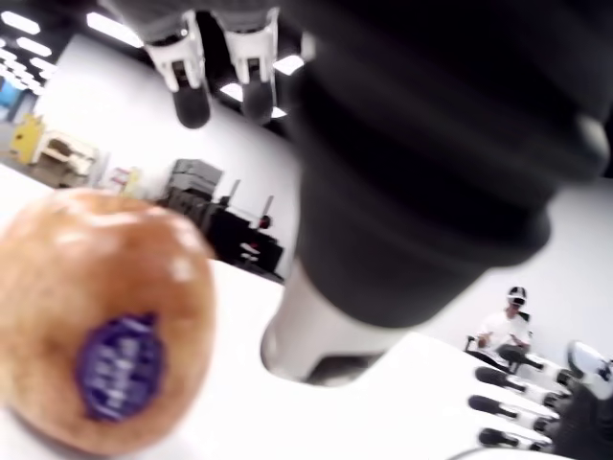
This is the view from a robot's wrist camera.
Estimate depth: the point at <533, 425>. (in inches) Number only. 8.7
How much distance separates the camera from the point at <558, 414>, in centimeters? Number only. 20.6
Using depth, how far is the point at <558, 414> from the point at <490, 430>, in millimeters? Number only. 54
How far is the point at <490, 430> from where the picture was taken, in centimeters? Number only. 23.3
